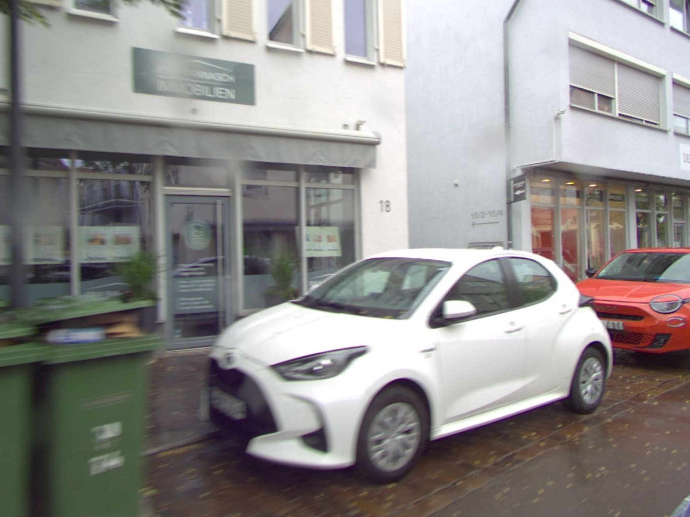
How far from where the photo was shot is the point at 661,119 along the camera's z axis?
14.1m

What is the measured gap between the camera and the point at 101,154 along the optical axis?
7.36 meters

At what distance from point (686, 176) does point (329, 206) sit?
10.3 m

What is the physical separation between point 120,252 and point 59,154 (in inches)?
62.1

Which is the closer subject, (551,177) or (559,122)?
(559,122)

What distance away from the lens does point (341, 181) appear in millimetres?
8461

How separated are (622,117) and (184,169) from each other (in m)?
10.0

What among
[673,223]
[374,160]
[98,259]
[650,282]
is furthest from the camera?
[673,223]

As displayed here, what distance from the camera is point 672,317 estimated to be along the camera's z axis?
675 centimetres

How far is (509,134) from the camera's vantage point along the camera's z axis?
11803mm

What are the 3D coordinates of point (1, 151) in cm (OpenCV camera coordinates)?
(-450, -134, 622)

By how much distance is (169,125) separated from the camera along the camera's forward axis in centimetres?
668

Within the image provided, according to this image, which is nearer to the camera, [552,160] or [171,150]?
[171,150]

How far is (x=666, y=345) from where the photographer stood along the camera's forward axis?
679 cm

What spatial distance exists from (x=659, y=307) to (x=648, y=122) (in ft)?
27.1

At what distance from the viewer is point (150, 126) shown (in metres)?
6.59

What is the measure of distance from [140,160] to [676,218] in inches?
628

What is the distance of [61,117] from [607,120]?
1121 centimetres

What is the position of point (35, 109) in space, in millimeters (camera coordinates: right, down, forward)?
(-3767, -1742, 5809)

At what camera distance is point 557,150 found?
11162mm

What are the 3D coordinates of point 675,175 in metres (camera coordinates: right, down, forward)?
(8.63, -2.13, 14.43)

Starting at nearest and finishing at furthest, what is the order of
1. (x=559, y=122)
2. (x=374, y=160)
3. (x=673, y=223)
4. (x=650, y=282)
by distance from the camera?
(x=650, y=282) → (x=374, y=160) → (x=559, y=122) → (x=673, y=223)

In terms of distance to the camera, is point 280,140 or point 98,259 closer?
point 98,259
